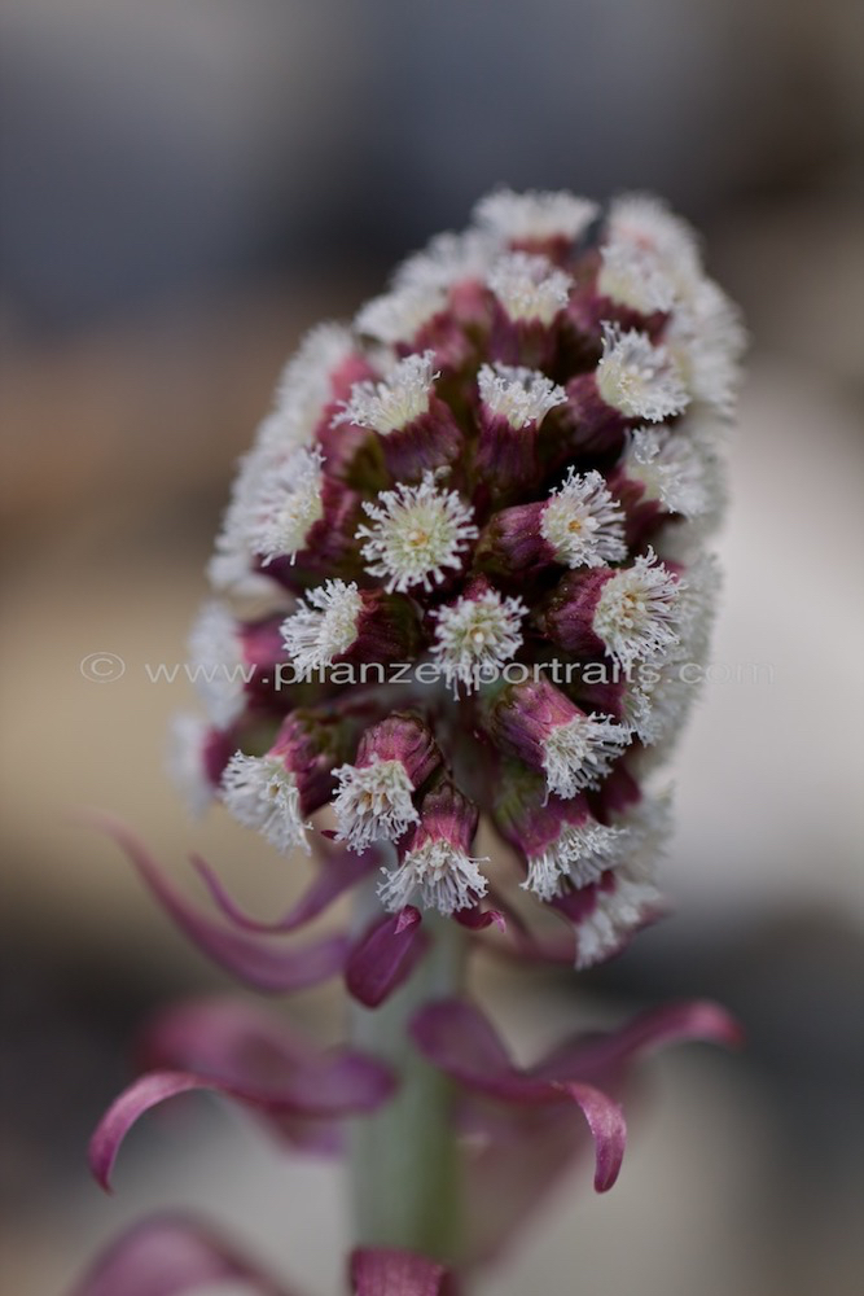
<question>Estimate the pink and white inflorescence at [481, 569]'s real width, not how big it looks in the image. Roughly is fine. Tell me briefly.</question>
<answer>My estimate is 35 mm.</answer>
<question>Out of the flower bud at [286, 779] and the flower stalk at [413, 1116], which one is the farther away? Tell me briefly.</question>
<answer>The flower stalk, it's more distant.</answer>
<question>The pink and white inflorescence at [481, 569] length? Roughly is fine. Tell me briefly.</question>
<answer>53 mm or so.</answer>
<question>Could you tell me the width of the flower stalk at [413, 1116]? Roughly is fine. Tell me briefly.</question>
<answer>Around 8 mm, I'd say.</answer>
